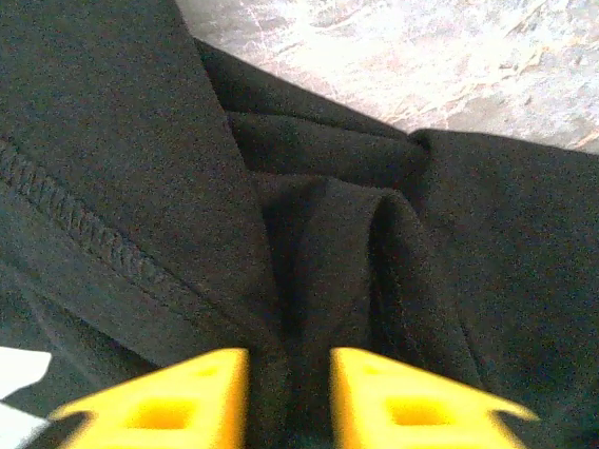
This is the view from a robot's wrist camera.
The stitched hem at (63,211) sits 9 centimetres from the camera.
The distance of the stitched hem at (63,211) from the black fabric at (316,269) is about 6 centimetres.
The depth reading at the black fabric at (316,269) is 11 centimetres.
